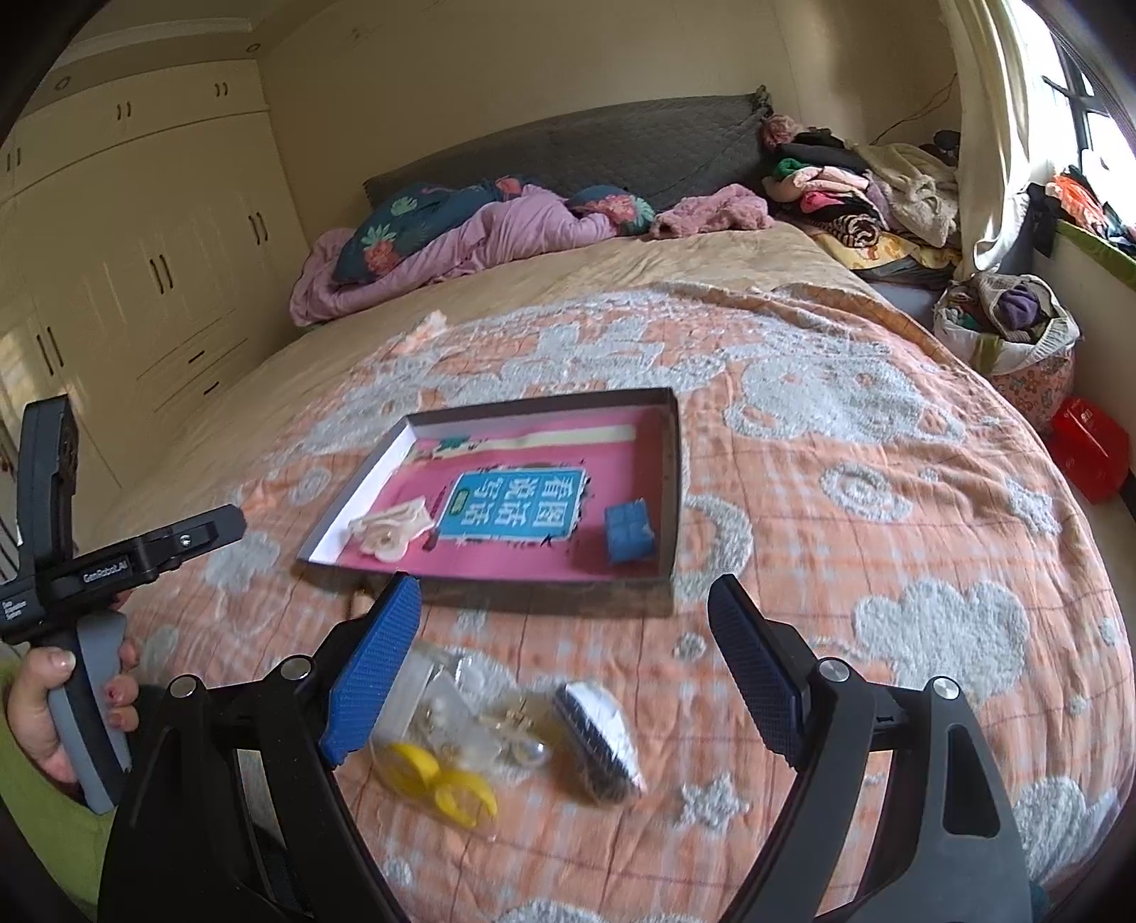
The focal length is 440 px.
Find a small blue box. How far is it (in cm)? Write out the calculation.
Pixel: (629, 533)
Edge pixels: (605, 536), (651, 527)
Apparent size = √((651 − 605)² + (536 − 527)²) = 47 px
True size ≈ 3.0 cm
Depth = focal length × true size ÷ apparent size = 440 × 3.0 ÷ 47 = 28.1 cm
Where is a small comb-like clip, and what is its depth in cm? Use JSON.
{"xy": [597, 739], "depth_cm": 18.2}
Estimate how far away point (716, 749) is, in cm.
18.0
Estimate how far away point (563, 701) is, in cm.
19.9
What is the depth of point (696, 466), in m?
0.359
